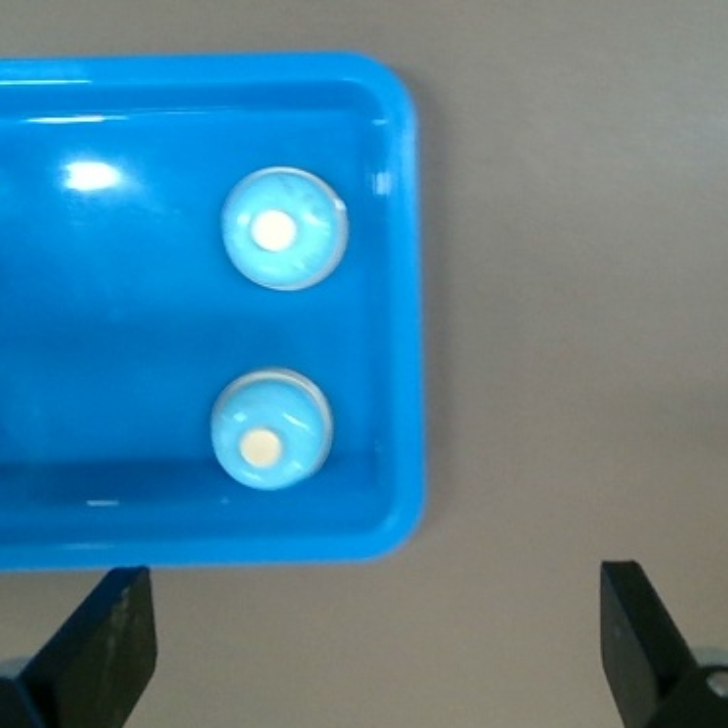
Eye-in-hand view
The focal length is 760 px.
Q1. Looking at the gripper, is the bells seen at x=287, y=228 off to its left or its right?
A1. Left

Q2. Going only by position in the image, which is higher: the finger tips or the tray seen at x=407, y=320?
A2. The tray seen at x=407, y=320

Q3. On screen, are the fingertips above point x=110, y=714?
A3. Yes

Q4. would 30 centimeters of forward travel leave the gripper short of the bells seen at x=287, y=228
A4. No

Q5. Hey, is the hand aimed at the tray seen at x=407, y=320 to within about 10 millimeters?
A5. No

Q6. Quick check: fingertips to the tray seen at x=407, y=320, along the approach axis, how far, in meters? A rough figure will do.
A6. ~0.23 meters

